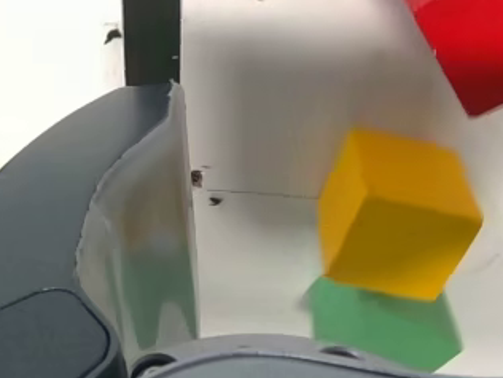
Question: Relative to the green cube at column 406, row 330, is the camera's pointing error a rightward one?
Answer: no

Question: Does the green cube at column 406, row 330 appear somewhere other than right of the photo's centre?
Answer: no

